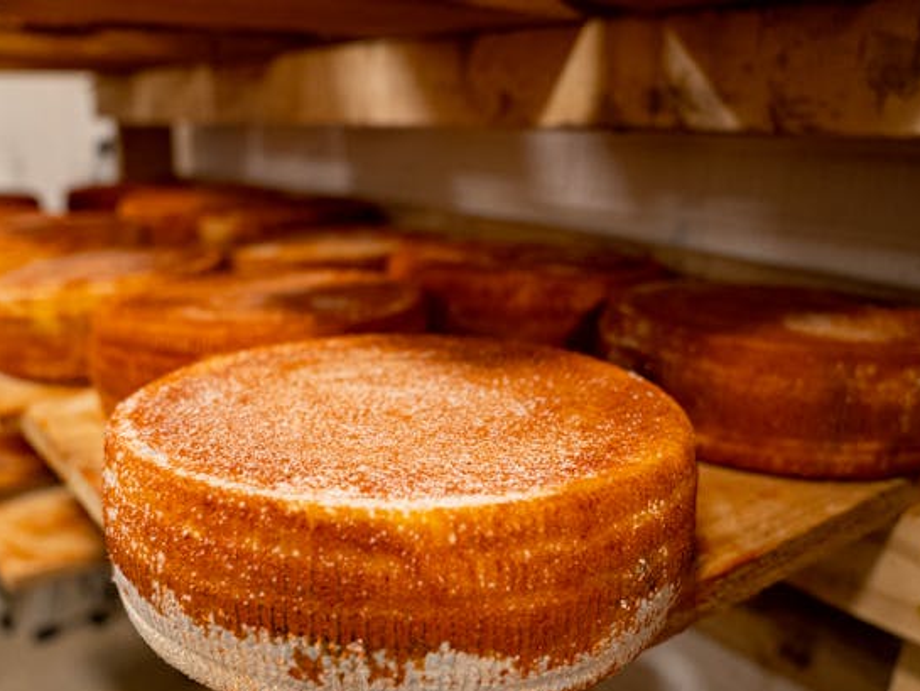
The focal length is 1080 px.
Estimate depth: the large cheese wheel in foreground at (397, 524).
I'd say 54.4 cm.
